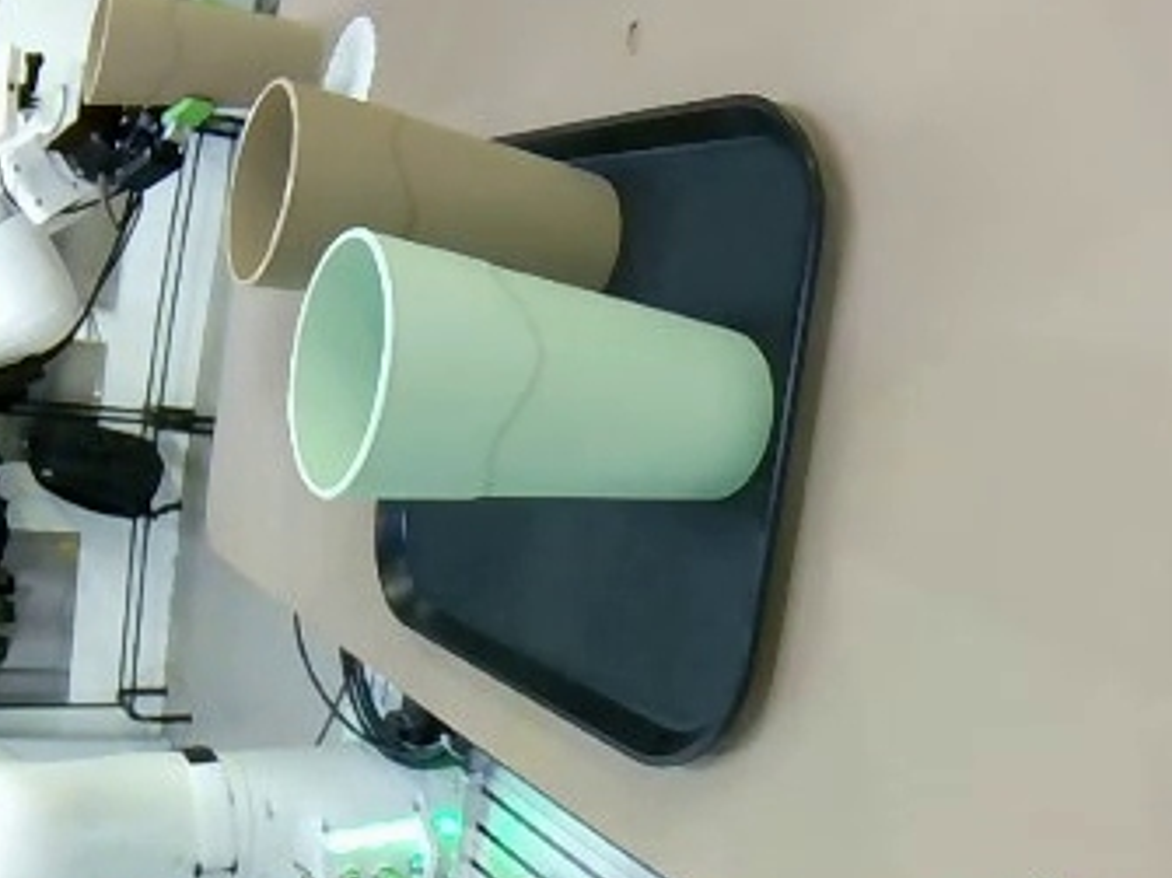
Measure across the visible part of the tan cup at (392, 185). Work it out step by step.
Actual size ≈ 16.6 cm
Edge pixels: (232, 185), (606, 185)
Apparent size = 606 − 232 = 374 px
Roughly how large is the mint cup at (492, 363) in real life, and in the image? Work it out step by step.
Actual size ≈ 17.2 cm
Edge pixels: (292, 363), (767, 363)
Apparent size = 767 − 292 = 475 px
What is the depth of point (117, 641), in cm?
420.0
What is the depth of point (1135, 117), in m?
0.337
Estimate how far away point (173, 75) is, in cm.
78.8
